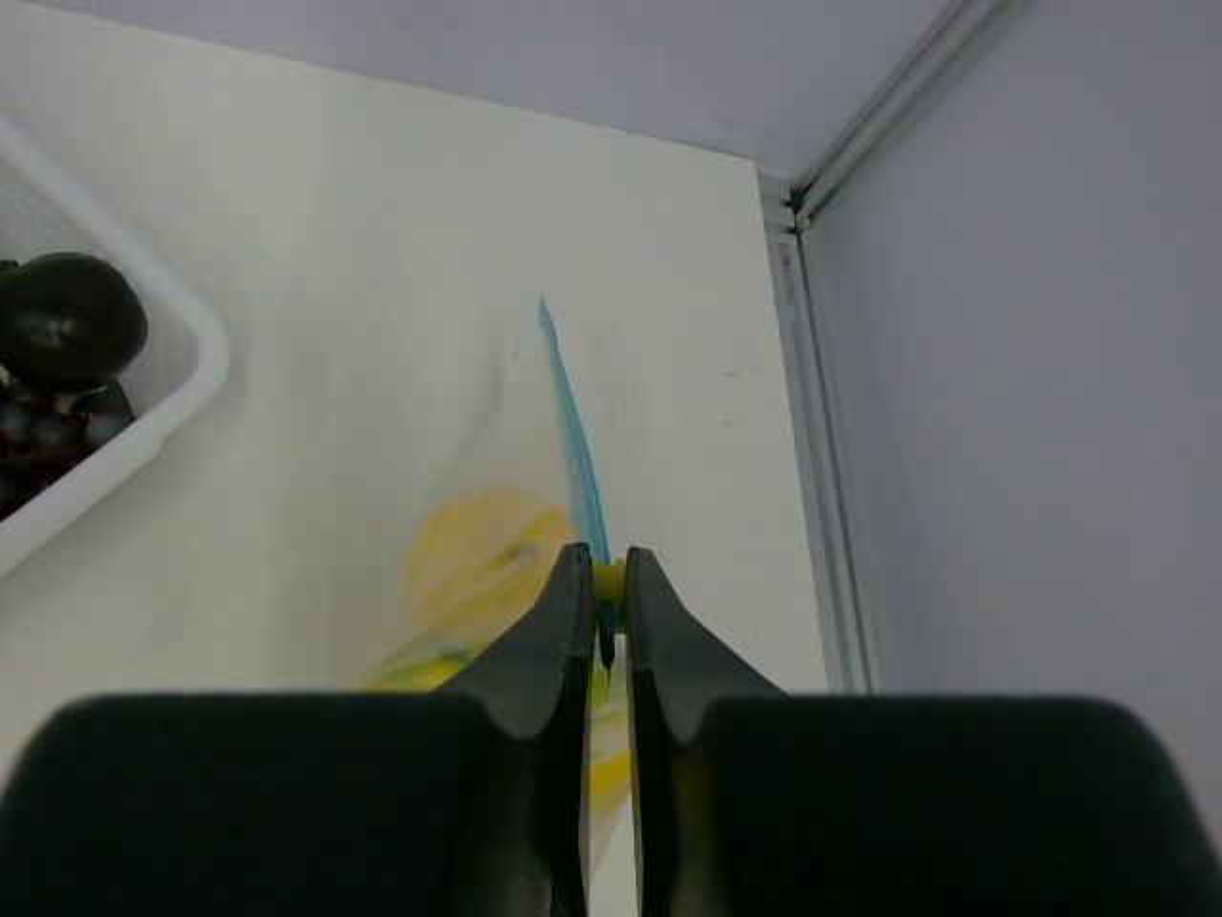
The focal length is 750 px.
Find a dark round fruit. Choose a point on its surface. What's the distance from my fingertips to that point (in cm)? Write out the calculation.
Where the fingertips would meet: at (609, 564), depth ≈ 14.9 cm
Dark round fruit: at (73, 323), depth ≈ 33.9 cm
Forward = object depth - fingertip depth = 33.9 - 14.9 = 19.0 cm
Right of the fingertips ≈ -24.8 cm
Down from the fingertips ≈ -8.5 cm
Straight-line distance = √(forward² + right² + down²) = √(19.0² + (-24.8)² + (-8.5)²) = 32.4 cm
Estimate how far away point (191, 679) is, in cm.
39.7
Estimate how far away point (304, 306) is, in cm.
48.5
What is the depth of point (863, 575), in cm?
60.3
